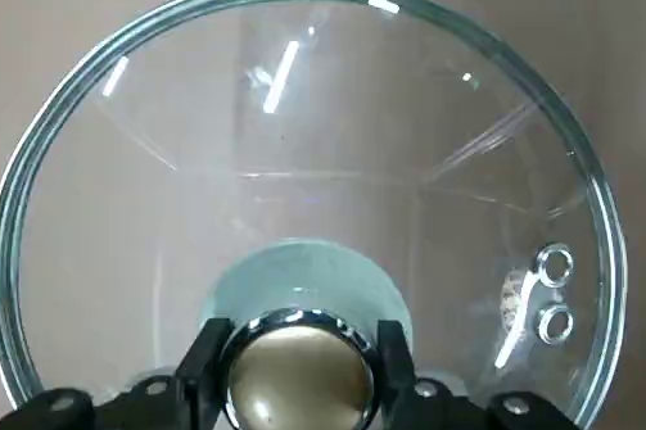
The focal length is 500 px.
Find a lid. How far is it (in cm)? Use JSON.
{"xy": [269, 111], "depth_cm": 36.0}
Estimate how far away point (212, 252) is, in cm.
38.5
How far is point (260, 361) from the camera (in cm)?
12.5
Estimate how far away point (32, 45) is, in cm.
36.6
